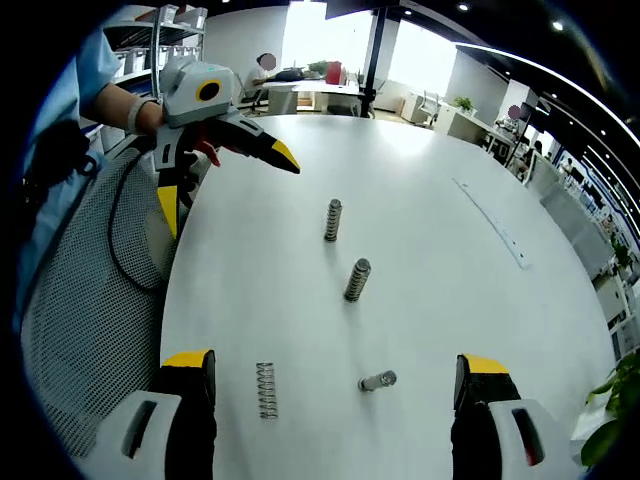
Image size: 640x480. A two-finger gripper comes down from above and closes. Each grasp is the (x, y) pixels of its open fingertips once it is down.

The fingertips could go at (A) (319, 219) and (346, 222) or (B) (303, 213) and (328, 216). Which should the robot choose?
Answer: A

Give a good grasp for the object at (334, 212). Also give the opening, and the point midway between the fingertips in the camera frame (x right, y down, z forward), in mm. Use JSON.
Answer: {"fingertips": [[320, 221], [345, 223]], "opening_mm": 31, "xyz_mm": [4, -39, 251]}

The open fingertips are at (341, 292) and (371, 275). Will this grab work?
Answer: Yes

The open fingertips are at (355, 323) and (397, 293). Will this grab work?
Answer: No

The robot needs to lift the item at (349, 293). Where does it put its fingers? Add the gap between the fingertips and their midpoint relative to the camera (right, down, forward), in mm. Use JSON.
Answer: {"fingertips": [[339, 276], [374, 290]], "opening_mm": 37, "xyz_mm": [26, 27, 203]}

